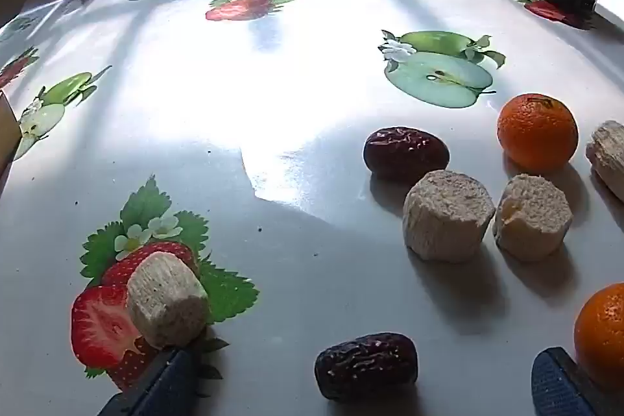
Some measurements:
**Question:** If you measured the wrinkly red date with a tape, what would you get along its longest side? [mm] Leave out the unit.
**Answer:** 27

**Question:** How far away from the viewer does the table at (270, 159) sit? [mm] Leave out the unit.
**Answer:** 162

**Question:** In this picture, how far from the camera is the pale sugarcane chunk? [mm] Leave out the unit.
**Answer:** 99

